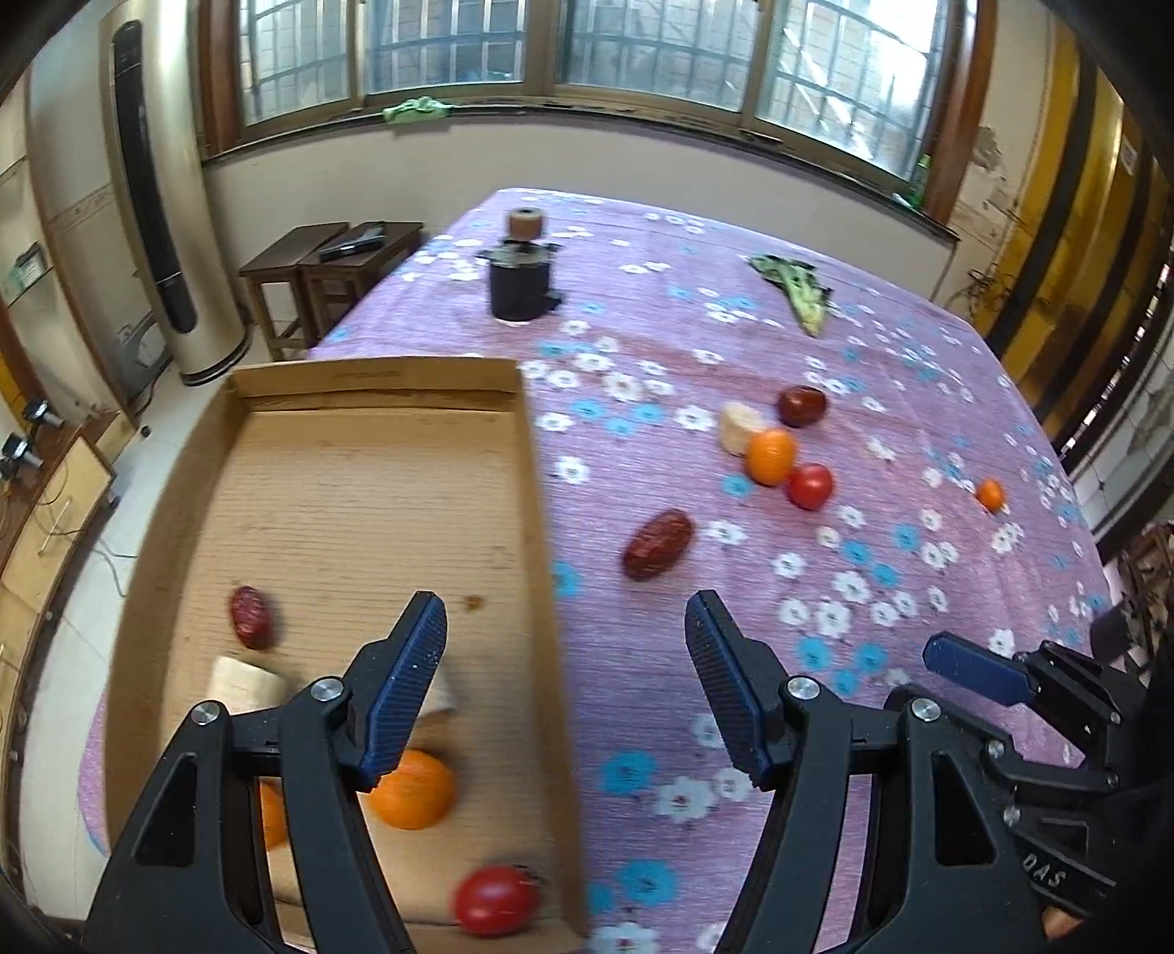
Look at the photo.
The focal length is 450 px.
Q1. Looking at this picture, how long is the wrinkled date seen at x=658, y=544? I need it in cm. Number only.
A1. 4.4

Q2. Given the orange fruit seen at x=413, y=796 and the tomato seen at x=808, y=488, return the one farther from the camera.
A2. tomato

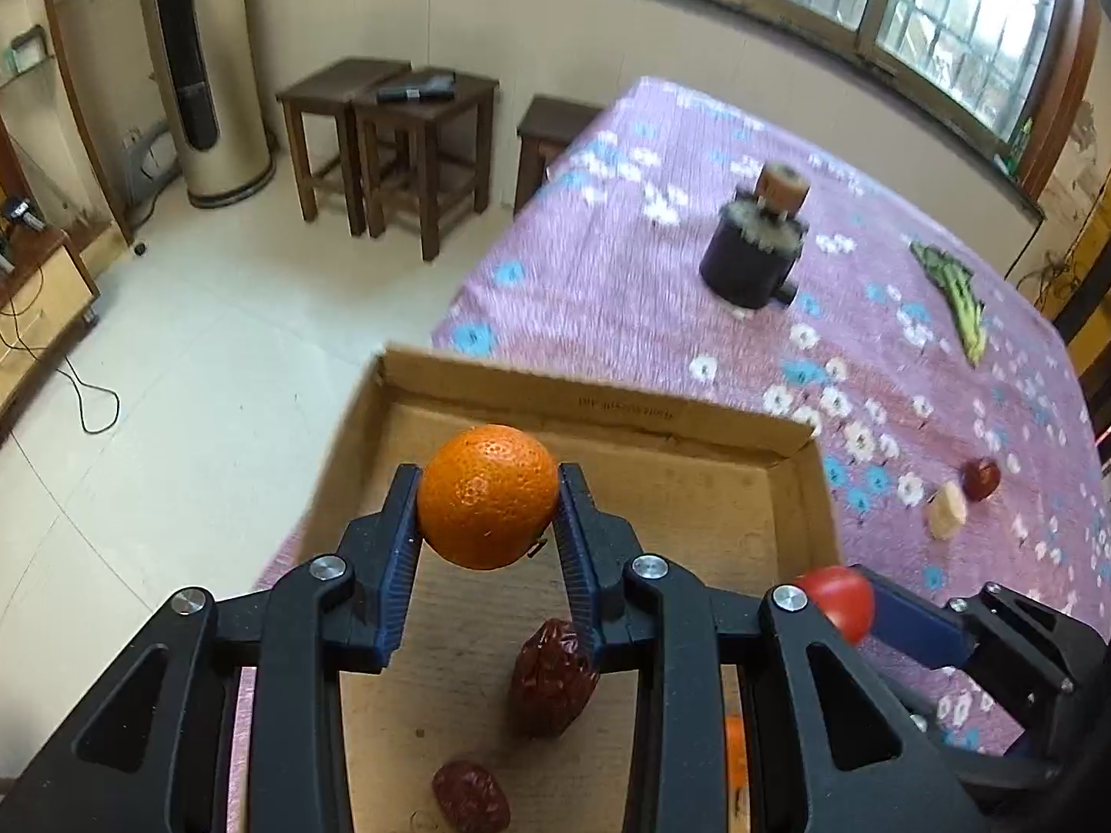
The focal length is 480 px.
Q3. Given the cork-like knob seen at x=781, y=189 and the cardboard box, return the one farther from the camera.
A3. cork-like knob

